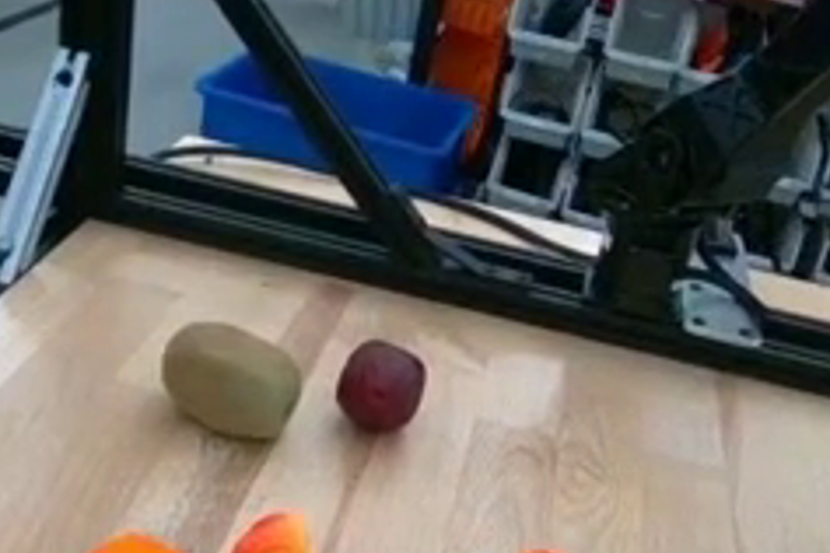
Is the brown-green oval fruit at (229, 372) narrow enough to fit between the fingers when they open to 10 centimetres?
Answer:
Yes.
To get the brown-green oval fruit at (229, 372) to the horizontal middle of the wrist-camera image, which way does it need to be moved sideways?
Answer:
Right.
